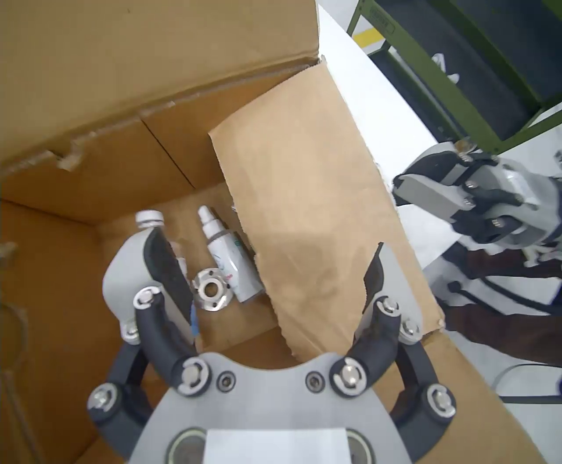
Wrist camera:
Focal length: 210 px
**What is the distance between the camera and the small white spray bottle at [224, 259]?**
10.4 inches

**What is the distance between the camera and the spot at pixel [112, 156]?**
7.2 inches

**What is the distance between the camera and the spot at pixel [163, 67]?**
5.8 inches

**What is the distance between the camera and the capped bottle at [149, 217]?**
9.9 inches

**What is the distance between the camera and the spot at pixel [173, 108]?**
6.5 inches

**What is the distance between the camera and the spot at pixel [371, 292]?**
4.0 inches

